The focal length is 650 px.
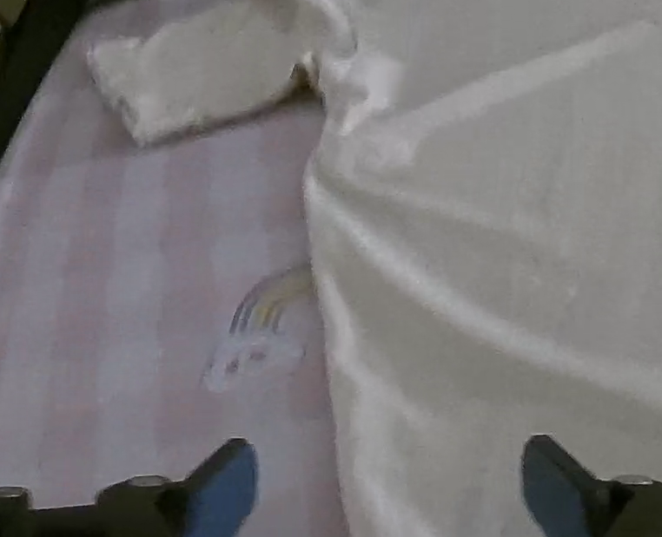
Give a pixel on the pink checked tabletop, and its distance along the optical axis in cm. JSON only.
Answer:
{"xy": [111, 259], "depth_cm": 30.7}

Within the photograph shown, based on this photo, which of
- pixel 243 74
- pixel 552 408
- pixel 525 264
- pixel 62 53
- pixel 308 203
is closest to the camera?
pixel 552 408

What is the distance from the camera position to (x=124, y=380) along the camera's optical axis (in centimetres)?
25.5

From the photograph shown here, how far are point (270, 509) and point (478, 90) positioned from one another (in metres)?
0.257

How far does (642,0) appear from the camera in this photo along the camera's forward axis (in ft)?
1.415

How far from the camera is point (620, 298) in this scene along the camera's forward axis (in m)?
0.241

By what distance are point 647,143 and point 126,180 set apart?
0.930 ft

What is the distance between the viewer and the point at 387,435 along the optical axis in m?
0.219

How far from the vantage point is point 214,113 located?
1.210 ft

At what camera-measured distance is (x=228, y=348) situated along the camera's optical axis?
0.847 ft

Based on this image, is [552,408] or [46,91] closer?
[552,408]

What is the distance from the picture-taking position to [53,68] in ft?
1.592

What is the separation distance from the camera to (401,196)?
11.75 inches

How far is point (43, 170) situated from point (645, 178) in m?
0.346

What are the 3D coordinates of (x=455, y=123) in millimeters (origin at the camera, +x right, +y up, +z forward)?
(66, 78, 337)

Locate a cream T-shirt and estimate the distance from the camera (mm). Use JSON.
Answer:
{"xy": [650, 216], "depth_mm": 271}

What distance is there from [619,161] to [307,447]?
8.14 inches

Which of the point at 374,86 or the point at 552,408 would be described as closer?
the point at 552,408

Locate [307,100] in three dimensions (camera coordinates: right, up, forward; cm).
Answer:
(-1.5, 10.0, 37.9)
